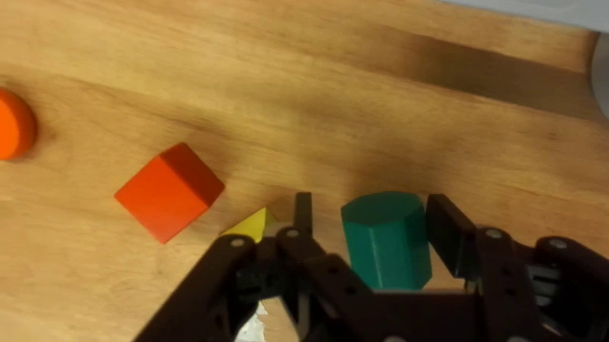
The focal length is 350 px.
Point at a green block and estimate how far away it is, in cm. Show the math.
Position in the image: (387, 242)
Opposite edges: (347, 249), (426, 236)
Size in the image = sqrt((426 - 347)**2 + (249 - 236)**2) = 80 px
Physical size ~ 3.6 cm
Distance = focal length * physical size / size in the image = 350 * 3.6 / 80 = 15.8 cm
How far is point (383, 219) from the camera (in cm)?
15.2
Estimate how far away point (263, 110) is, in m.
0.173
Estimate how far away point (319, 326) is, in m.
0.086
